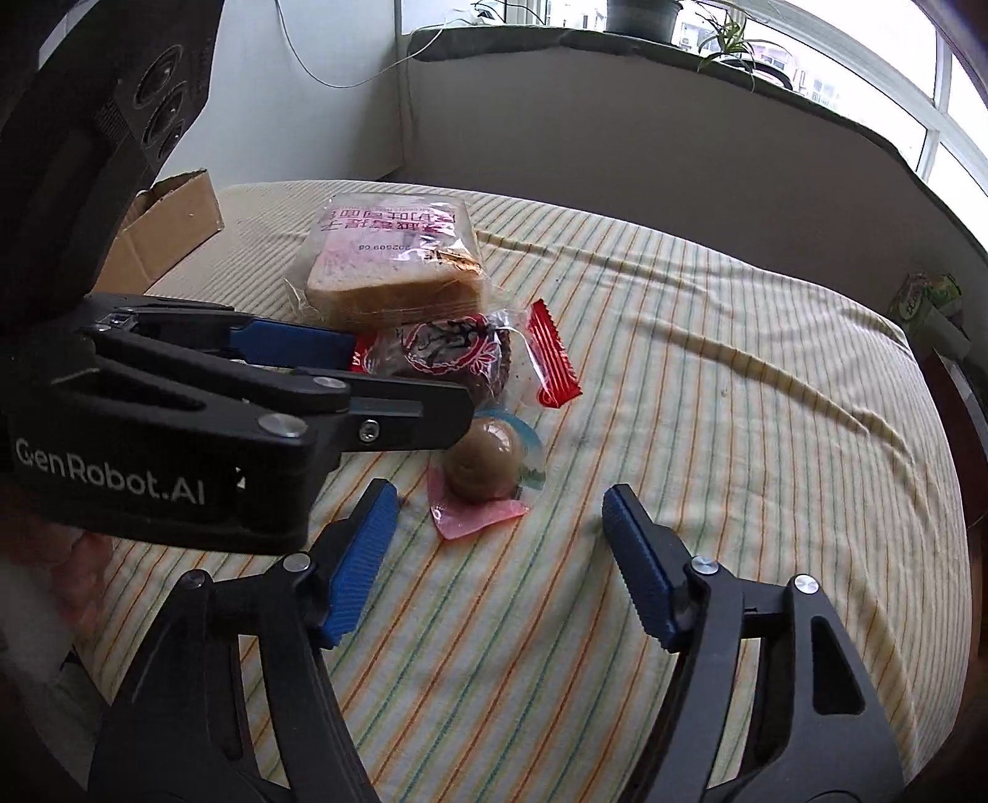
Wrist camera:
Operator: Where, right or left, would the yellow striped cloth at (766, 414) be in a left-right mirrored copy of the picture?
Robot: left
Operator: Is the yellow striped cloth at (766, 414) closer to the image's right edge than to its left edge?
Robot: yes
